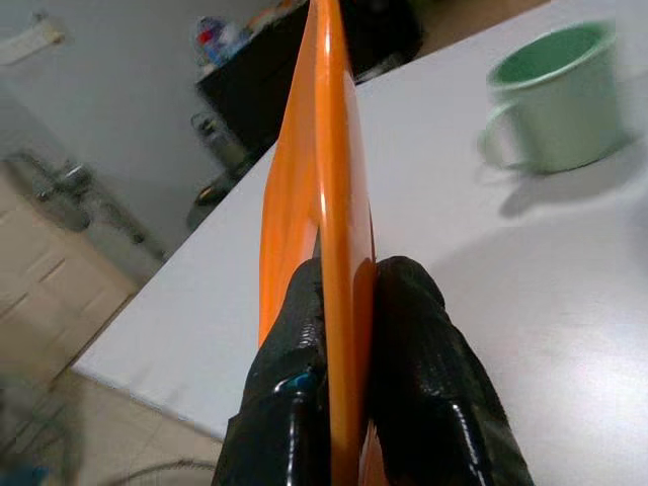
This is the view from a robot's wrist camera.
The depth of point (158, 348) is 47.8 cm.
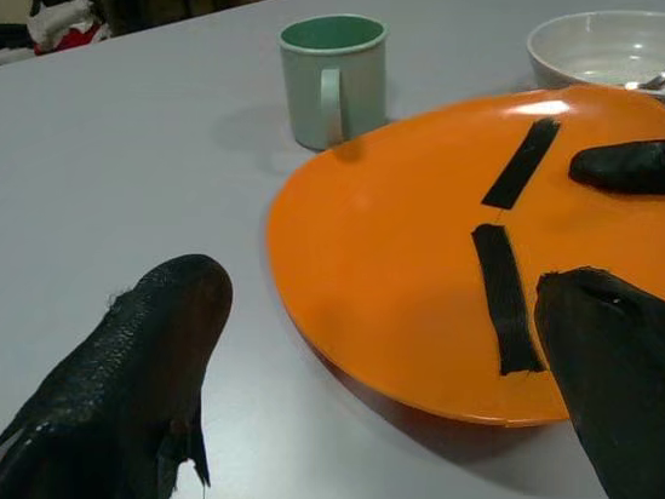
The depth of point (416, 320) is 23.9 cm.
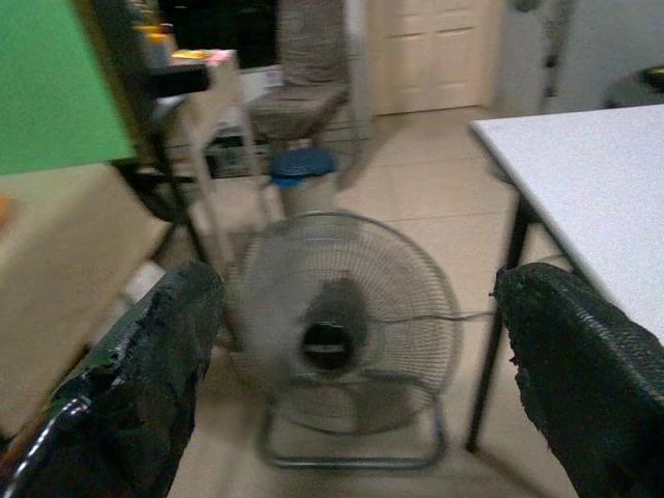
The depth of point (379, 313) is 78.3 cm.
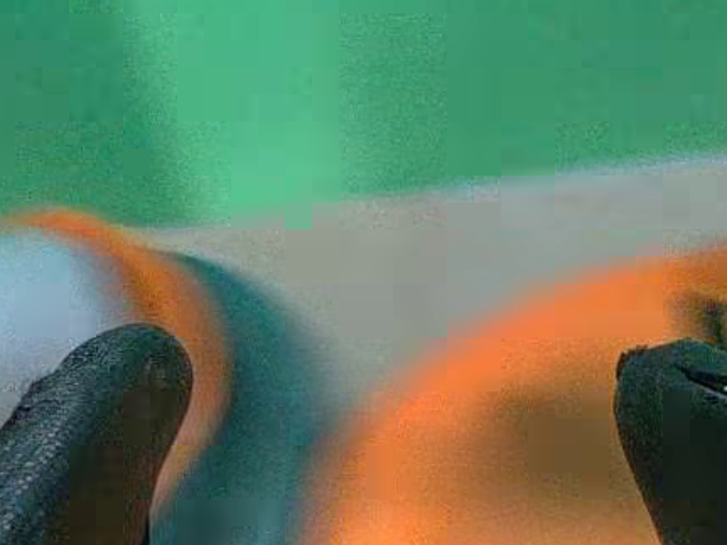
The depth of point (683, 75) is 36.0 cm.
